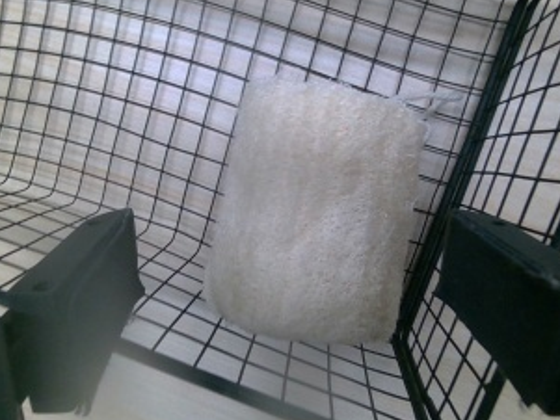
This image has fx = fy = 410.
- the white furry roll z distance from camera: 11.4 centimeters.
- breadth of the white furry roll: 5.7 centimeters.
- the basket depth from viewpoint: 19.6 centimeters.
